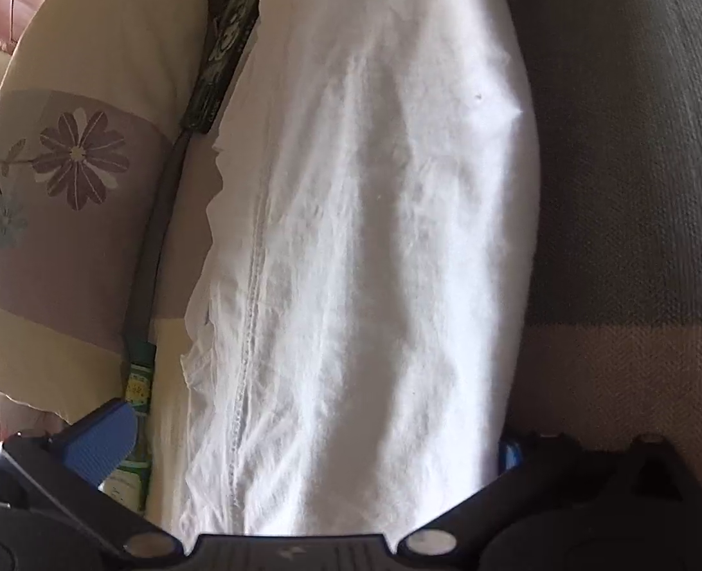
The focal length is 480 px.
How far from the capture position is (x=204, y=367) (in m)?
0.32

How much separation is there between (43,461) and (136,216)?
0.43 metres

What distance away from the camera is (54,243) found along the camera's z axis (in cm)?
41.1

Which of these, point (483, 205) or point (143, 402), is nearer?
point (483, 205)

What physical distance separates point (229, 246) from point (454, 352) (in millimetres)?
197

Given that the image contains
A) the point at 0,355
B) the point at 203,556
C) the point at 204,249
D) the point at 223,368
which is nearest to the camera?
the point at 203,556

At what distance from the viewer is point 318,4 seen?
0.27 m

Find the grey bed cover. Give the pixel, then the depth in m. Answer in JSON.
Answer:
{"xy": [682, 146], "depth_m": 0.103}

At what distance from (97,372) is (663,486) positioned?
0.48 meters

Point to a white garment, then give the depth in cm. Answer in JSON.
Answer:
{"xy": [360, 216], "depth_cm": 19.6}

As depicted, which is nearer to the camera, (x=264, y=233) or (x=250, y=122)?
(x=264, y=233)

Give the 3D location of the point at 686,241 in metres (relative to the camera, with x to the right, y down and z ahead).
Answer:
(0.087, -0.011, 0.101)

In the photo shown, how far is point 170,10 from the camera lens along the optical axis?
1.457ft

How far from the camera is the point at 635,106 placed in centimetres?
11.5

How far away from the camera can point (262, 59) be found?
0.33 metres

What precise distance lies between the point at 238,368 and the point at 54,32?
0.48m

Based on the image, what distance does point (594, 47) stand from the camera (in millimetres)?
128

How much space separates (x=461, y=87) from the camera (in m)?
0.17

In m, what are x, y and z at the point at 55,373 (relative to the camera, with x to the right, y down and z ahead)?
(-0.301, 0.091, 0.419)
